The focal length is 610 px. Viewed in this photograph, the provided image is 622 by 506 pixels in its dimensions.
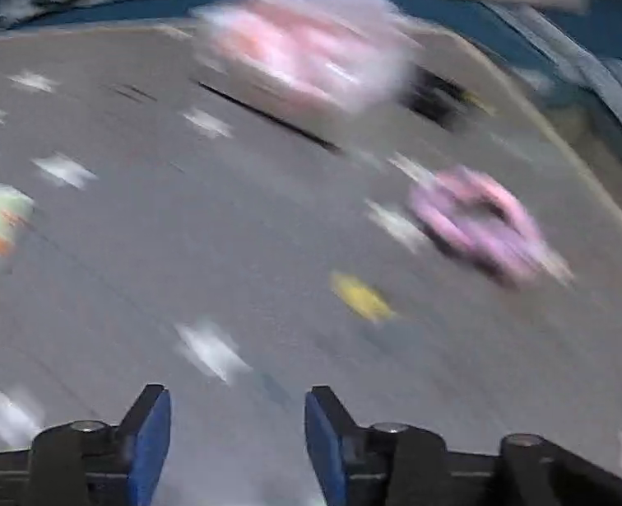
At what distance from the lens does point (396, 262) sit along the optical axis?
12.19 inches

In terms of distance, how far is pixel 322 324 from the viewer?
275 millimetres

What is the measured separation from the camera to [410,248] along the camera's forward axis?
0.319m

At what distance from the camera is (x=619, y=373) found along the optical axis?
0.270 m

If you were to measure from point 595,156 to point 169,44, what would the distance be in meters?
1.207

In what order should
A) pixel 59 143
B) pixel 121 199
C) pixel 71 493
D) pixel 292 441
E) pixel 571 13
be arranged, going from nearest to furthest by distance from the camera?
pixel 71 493, pixel 292 441, pixel 121 199, pixel 59 143, pixel 571 13

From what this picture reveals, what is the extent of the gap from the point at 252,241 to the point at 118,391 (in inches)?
4.25

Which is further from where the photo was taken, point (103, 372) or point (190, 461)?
point (103, 372)

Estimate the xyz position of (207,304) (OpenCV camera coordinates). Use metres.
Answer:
(-0.047, 0.024, 0.276)

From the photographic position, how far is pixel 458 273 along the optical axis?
1.016 feet

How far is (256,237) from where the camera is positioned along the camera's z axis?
312 mm

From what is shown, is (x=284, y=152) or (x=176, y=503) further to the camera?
(x=284, y=152)

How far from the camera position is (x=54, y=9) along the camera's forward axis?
4.132 feet

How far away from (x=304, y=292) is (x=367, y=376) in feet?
0.176

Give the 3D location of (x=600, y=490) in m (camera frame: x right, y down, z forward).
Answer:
(0.042, 0.033, 0.076)

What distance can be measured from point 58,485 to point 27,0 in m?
1.429

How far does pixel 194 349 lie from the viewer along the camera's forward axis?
25.7 cm

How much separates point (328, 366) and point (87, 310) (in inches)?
4.40

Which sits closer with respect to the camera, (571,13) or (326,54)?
(326,54)

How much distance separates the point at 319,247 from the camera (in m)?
0.312

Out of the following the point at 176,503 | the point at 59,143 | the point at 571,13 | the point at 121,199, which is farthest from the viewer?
the point at 571,13

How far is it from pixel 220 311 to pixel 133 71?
247 mm

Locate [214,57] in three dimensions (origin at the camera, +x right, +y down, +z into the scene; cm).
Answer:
(-6.4, -13.4, 39.8)
